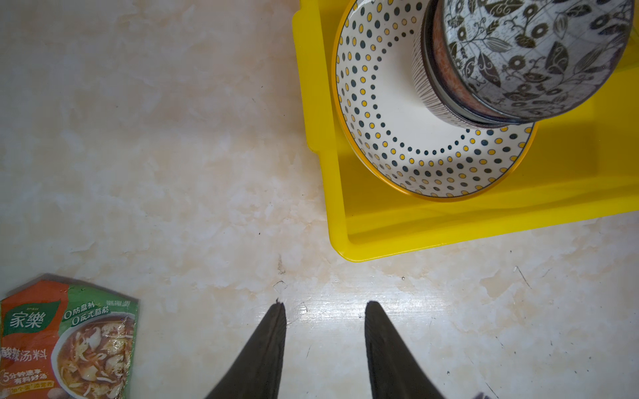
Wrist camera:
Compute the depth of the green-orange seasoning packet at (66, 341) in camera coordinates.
Around 0.222 metres.
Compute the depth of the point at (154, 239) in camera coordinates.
Around 0.239 metres.
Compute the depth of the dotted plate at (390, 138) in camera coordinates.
Around 0.220 metres.
